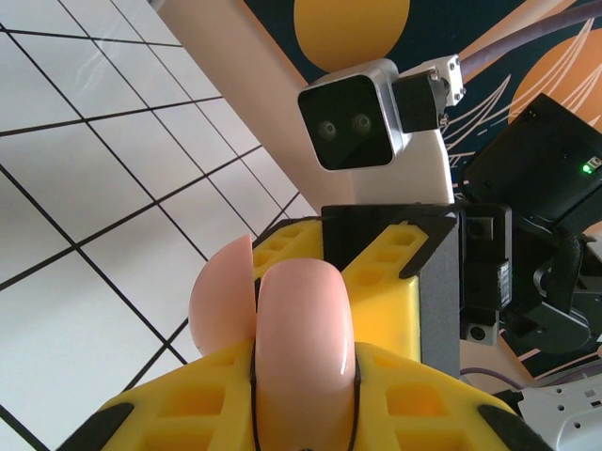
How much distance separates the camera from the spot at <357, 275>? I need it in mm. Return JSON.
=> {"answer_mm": 117}
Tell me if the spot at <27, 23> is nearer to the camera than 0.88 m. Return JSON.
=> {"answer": true}
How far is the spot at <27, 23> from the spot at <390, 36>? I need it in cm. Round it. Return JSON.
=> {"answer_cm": 47}
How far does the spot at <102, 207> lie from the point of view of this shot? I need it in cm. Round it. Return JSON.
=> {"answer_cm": 31}
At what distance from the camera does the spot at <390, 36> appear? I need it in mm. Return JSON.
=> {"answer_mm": 570}
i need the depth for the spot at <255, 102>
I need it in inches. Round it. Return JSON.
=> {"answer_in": 26}
